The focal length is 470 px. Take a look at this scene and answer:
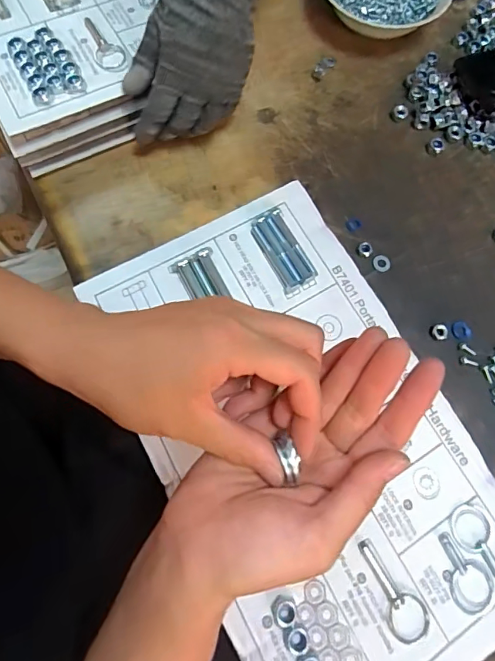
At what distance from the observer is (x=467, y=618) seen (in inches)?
14.03

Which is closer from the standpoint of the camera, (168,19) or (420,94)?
(168,19)

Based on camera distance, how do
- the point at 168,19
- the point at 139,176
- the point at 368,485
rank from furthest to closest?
the point at 139,176
the point at 168,19
the point at 368,485

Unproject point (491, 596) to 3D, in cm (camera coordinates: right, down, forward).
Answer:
(17.5, 18.3, 35.9)

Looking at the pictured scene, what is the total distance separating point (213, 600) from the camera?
234 mm

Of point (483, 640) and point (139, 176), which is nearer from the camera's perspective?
point (483, 640)

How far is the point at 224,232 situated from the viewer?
424 millimetres

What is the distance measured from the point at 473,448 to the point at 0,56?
0.528 metres

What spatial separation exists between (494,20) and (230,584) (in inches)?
24.11

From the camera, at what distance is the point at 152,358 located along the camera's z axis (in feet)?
0.735

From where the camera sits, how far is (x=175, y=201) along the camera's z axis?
438 mm

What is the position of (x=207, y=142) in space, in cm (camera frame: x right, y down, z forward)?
(-4.0, -19.2, 45.2)

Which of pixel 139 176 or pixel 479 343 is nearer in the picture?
pixel 479 343

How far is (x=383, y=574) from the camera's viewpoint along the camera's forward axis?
1.174 ft

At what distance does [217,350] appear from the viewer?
0.735 ft

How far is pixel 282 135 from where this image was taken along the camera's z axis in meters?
0.456

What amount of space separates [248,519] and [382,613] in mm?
190

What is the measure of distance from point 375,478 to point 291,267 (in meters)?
0.218

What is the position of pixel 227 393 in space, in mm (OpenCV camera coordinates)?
(-10, 32, 275)

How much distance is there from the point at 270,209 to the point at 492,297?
0.219 metres

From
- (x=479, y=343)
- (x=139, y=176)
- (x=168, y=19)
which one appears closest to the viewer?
(x=168, y=19)

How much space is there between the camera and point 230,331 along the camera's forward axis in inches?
8.82

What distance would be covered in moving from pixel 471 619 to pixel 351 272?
0.265m
